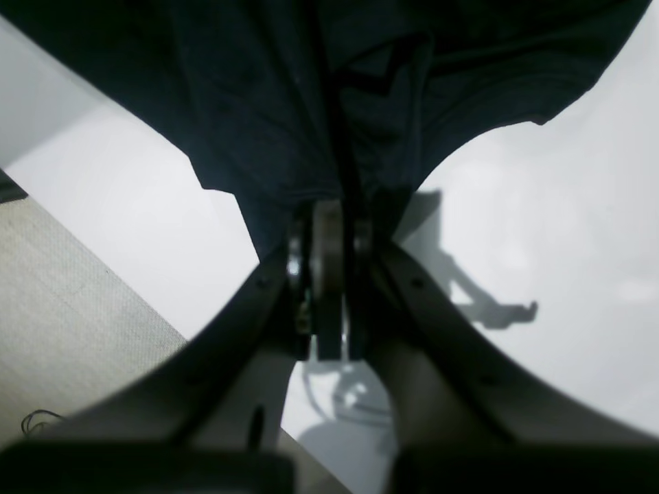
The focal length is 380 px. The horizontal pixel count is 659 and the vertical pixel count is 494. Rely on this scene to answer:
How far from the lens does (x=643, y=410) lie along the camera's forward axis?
25.6 centimetres

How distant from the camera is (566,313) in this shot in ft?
0.781

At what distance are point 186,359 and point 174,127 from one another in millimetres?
170

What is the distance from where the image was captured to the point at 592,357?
246 millimetres

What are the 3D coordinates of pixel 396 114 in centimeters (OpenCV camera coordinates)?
(3.2, -6.4, 18.0)

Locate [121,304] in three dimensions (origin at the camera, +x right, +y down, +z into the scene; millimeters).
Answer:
(-549, 152, 1005)

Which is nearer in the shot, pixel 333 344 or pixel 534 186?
pixel 333 344

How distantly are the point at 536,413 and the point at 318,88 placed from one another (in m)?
0.162

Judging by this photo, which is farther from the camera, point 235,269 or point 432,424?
point 235,269

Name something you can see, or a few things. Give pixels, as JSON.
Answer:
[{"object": "fabric", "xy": [309, 102]}]

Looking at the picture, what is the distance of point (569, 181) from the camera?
0.209 meters

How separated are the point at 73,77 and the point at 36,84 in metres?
0.024

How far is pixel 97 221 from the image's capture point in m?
0.249

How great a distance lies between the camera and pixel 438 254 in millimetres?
233

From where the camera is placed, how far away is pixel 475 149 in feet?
0.688

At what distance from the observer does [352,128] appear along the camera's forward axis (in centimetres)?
18.5

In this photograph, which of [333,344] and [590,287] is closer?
[333,344]

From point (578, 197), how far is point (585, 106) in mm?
50
